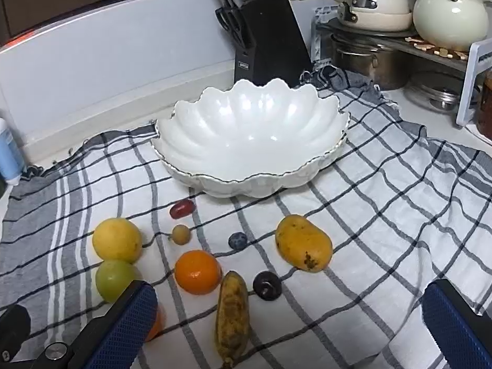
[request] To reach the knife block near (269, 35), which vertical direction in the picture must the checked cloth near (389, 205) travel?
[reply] up
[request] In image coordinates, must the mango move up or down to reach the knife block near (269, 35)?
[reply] up
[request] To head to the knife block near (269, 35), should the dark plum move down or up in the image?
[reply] up
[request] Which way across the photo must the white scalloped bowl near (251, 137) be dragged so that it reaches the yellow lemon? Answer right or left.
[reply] left
